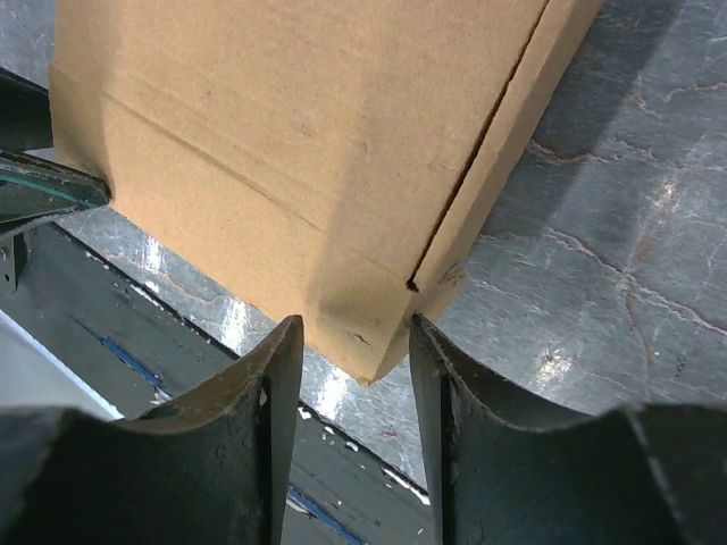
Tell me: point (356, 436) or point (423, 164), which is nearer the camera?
The nearer one is point (423, 164).
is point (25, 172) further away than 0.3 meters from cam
no
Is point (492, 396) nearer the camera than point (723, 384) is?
yes
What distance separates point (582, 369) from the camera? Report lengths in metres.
The depth is 0.17 meters.
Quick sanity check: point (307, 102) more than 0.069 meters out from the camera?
yes
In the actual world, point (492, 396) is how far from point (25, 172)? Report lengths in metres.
Close to 0.18 meters.
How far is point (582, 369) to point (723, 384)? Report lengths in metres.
My estimate is 0.04 meters.
